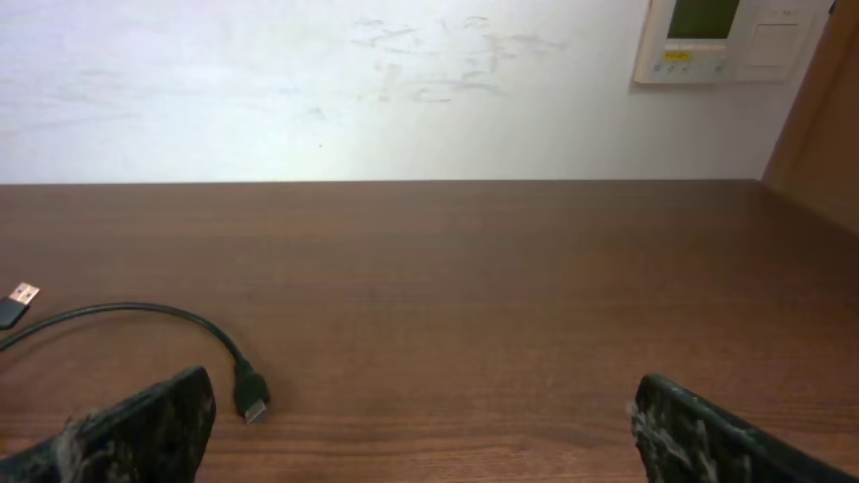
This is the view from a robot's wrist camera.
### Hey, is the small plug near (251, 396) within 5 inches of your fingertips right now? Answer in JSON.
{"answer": false}

